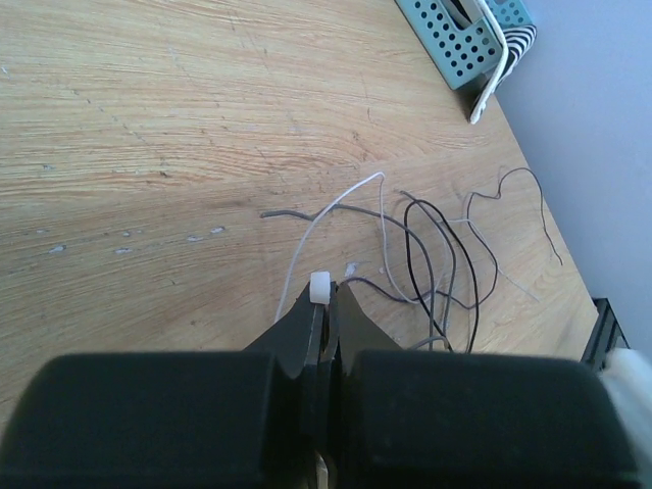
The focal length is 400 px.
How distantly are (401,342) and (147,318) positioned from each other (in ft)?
0.615

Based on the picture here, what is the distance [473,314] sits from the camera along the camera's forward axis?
388 millimetres

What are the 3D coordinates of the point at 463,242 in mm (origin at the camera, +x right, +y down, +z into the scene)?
(146, -2, 423)

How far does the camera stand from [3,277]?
0.156 m

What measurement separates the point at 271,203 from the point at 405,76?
0.966 feet

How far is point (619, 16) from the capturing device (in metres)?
0.608

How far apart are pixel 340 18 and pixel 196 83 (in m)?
0.224

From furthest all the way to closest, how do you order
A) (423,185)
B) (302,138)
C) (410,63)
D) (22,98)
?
(410,63) → (423,185) → (302,138) → (22,98)

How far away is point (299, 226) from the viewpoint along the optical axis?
27.2 centimetres

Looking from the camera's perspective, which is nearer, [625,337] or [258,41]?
[258,41]

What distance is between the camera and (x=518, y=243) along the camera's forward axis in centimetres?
52.8

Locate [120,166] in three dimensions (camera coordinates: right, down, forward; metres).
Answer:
(-0.104, -0.039, 0.202)

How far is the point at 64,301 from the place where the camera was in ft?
0.547

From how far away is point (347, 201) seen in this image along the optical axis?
1.039 feet

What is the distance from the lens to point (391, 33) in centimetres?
48.0

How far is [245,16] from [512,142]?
51.2cm

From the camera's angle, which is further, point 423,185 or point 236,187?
point 423,185

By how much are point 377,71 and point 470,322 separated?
274 millimetres

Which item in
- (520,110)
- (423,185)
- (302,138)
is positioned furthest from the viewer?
(520,110)

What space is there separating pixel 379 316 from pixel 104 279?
18.5cm

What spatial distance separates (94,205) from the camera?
7.37 inches

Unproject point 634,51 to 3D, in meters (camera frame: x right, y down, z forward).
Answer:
(0.472, -0.295, 0.607)
